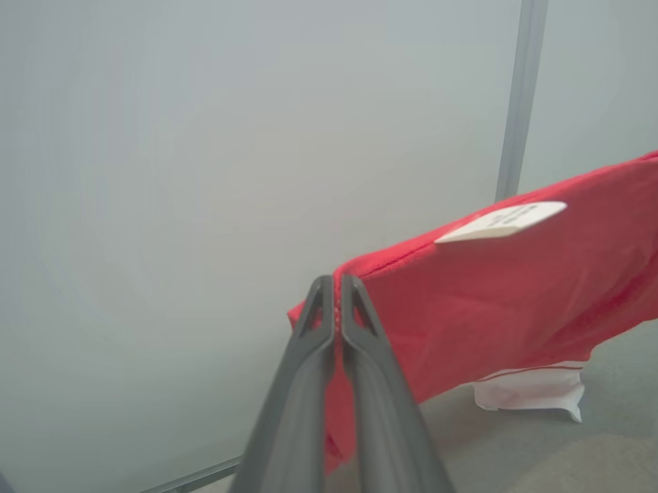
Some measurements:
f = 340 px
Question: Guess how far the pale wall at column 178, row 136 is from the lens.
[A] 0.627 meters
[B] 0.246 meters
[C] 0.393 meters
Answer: C

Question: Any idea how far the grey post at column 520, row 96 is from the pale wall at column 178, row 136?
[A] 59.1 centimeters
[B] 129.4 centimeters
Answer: A

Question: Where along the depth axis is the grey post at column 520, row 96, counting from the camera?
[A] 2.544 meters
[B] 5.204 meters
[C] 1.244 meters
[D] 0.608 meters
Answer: D

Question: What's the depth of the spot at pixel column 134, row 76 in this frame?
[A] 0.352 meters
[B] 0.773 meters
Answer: A

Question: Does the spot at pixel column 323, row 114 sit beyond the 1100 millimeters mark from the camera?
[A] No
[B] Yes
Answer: A

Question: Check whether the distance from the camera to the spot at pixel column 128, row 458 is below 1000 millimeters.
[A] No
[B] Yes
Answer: B

